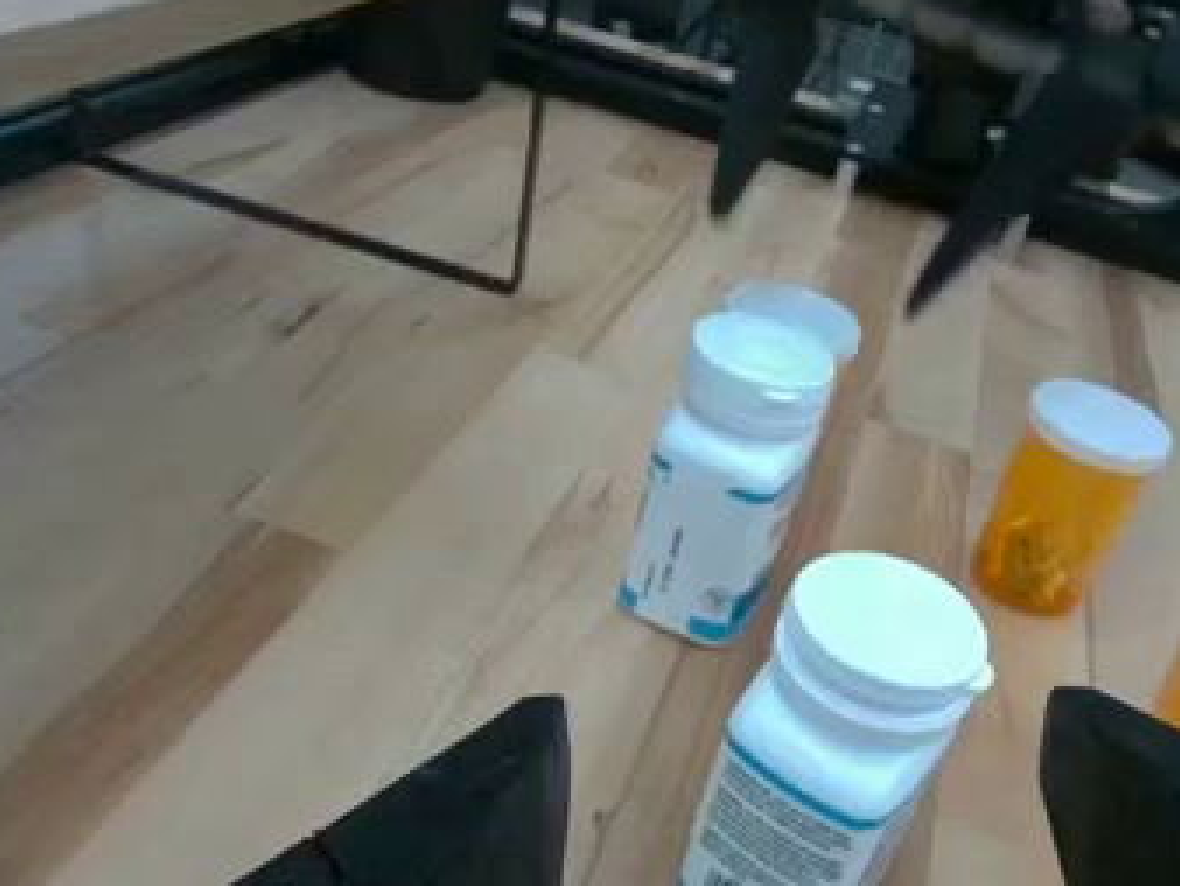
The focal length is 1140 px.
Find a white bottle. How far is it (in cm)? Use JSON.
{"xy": [849, 712], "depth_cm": 20.7}
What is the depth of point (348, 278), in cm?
46.1
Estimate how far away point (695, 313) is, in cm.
50.5
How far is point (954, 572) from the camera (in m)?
0.385
